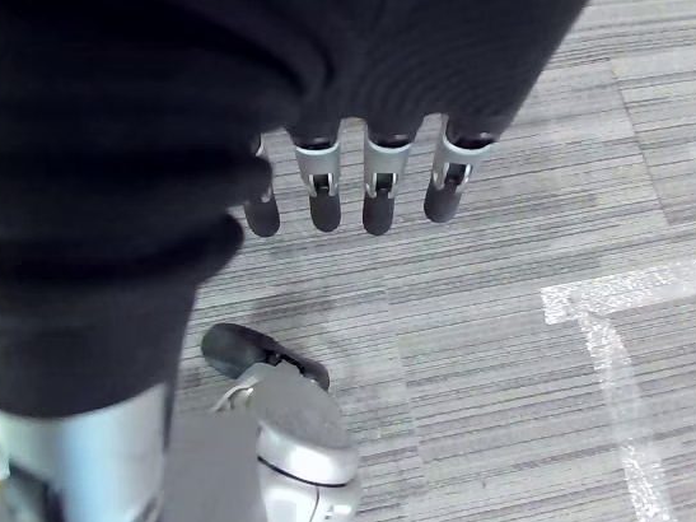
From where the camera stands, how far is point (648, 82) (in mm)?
705

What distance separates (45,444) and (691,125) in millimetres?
914

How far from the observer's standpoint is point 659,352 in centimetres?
62.0

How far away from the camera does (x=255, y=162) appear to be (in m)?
0.072

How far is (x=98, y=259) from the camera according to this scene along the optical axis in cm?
5.8

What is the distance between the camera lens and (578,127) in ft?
2.228

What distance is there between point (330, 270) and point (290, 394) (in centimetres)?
31.5

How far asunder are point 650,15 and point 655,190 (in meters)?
0.322

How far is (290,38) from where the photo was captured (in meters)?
0.062

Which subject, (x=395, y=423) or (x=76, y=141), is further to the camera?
(x=395, y=423)

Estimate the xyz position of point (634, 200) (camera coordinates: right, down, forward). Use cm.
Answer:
(44.7, -9.5, 66.3)

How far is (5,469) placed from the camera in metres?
0.076

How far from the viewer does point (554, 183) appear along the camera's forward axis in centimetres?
65.7

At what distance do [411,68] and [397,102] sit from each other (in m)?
0.011

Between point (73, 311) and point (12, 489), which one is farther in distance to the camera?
point (12, 489)

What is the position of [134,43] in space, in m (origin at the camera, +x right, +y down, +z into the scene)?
(-0.027, -0.027, 0.049)

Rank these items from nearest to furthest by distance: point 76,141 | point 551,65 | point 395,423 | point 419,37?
point 76,141 → point 419,37 → point 395,423 → point 551,65

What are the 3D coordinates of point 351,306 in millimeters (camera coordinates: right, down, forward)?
(5, 67, 597)

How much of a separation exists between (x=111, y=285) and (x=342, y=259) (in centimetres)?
55.0

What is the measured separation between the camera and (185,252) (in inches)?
2.67

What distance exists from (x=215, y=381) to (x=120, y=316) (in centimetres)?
53.0

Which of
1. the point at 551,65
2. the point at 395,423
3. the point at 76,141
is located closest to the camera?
the point at 76,141

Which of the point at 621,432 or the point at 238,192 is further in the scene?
the point at 621,432
